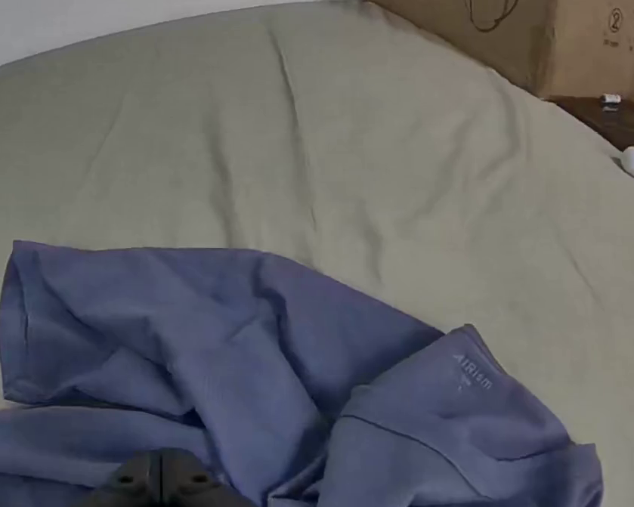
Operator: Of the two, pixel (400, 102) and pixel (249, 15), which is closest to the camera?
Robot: pixel (400, 102)
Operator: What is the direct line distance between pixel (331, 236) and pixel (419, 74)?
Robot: roughly 37.3 cm
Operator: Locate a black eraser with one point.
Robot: not found
